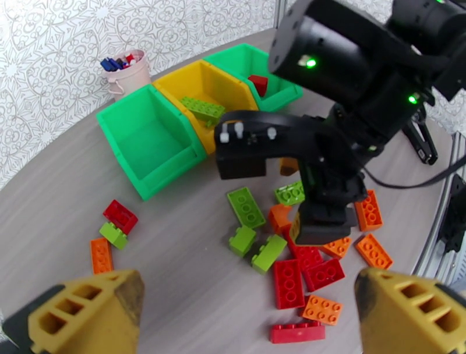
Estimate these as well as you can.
In a photo editor, should I drag the orange brick at (373, 252) left or right to bring it horizontally closer to the green brick at (250, 215)? left
Suppose the robot spins its wrist half a turn around the camera's viewing axis. Would the green brick at (250, 215) then appear right or left of the orange brick at (373, 252)? right
